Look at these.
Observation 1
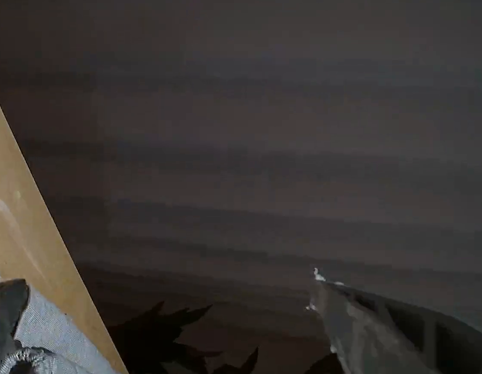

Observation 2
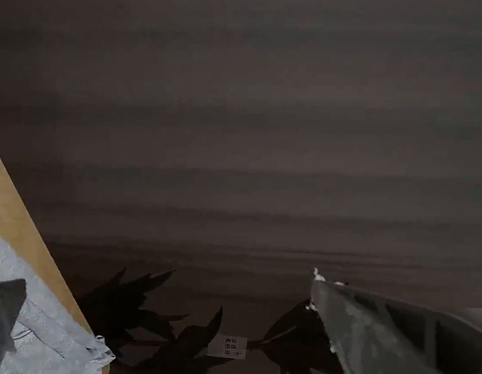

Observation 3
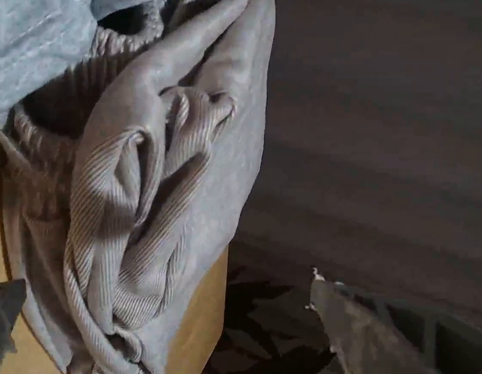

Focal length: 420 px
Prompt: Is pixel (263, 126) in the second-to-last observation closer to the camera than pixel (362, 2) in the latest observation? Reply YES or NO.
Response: NO

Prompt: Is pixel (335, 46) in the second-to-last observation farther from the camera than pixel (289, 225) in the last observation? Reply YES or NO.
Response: NO

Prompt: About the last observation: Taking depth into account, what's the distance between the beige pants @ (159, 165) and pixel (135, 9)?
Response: 0.064 metres

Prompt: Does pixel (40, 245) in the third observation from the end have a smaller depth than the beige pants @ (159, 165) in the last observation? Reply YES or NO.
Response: NO

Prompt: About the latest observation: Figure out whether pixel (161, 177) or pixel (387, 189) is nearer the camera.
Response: Pixel (161, 177)

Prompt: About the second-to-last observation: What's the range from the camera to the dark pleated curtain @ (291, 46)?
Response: 0.838 metres

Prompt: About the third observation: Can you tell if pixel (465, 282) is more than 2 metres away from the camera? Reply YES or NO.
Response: NO

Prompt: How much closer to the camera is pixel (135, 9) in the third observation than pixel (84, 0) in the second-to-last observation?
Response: 0.601 metres

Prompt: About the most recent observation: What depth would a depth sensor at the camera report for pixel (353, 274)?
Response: 1.261 metres

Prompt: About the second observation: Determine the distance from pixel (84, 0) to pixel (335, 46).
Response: 0.504 metres

